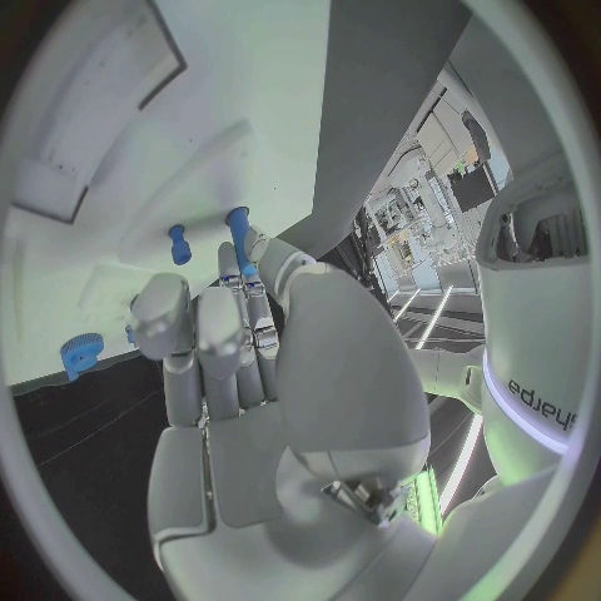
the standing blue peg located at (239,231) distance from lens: 0.124 metres
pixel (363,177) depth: 0.217 metres
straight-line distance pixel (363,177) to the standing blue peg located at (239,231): 0.203 metres
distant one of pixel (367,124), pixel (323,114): pixel (367,124)
